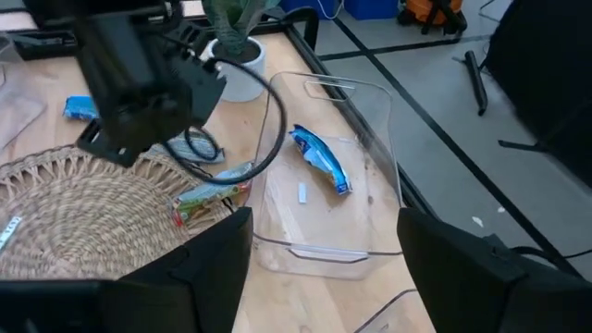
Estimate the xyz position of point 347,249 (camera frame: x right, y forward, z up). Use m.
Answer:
(0.063, 0.376, -0.103)

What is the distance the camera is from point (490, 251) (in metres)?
0.07

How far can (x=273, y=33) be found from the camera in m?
0.66

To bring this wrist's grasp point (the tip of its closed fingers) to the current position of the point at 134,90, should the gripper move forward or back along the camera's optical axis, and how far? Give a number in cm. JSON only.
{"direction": "forward", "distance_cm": 7.0}

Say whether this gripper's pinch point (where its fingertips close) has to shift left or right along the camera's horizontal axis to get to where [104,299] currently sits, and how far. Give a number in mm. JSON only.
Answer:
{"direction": "left", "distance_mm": 33}

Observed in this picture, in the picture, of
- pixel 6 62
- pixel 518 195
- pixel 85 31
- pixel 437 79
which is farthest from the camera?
pixel 437 79

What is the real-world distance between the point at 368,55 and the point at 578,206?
62.41 inches

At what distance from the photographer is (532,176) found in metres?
1.71

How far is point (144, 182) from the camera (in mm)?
391

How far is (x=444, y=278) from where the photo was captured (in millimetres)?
78

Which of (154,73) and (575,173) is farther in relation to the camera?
(575,173)

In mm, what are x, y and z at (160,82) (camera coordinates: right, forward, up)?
(-87, 189, 54)

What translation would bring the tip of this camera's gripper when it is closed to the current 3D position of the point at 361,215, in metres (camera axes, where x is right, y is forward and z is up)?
(0.077, 0.299, -0.048)

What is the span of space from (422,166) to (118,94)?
5.548ft

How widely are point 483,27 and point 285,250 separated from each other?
3278 mm

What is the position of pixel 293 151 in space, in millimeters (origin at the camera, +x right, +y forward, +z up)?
(-5, 464, 25)

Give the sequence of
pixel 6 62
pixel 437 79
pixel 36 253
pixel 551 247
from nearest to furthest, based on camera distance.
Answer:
1. pixel 36 253
2. pixel 6 62
3. pixel 551 247
4. pixel 437 79

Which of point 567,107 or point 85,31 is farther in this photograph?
point 567,107

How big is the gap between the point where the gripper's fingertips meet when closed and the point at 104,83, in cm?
15.9

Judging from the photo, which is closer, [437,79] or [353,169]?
[353,169]

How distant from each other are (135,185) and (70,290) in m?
0.40

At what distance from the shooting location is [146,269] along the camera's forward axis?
0.06 metres

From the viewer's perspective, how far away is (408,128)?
1.83m

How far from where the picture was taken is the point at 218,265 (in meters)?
0.07

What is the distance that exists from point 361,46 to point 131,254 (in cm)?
233.5

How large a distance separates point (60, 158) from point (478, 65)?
106.80 inches

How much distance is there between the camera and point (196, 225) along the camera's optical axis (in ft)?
1.20
